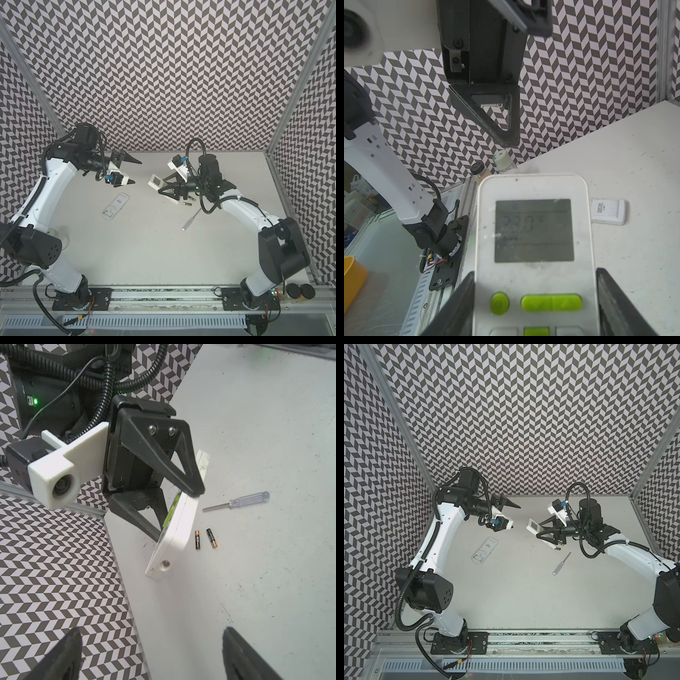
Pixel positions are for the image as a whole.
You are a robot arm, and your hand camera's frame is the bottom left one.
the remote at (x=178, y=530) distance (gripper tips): 6 cm
